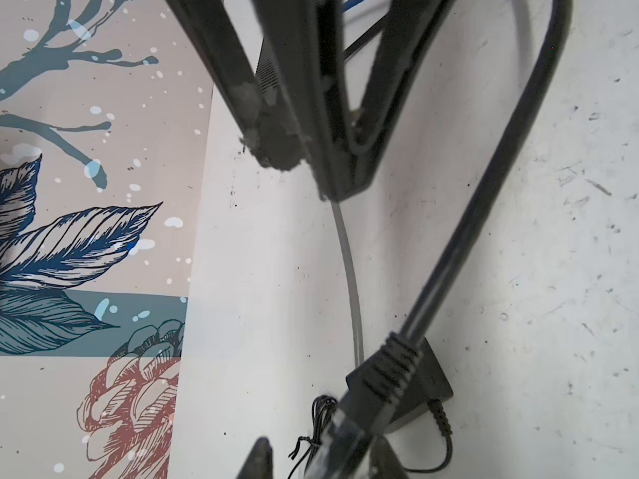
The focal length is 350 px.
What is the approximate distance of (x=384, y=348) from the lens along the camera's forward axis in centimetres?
8.3

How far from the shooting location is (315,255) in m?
0.30

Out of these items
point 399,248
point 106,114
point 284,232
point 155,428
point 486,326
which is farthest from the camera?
point 106,114

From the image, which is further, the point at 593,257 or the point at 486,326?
the point at 486,326

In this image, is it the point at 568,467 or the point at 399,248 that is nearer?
the point at 568,467

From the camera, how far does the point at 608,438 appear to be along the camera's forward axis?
0.13m

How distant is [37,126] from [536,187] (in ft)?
1.97

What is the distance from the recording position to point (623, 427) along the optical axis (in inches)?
5.15

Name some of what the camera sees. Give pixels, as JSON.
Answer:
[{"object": "black cable", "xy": [493, 166]}]

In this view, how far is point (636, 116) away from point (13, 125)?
0.64m

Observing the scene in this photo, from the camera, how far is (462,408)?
0.584 feet

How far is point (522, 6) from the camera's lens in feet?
0.65

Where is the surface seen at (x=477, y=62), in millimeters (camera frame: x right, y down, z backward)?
(95, -99, -212)

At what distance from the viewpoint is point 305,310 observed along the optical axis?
0.29m

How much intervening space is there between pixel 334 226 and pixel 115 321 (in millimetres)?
394

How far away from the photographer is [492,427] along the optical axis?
6.51 inches

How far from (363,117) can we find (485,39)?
0.570 feet

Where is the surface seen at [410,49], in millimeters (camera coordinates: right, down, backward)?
(20, -39, -78)
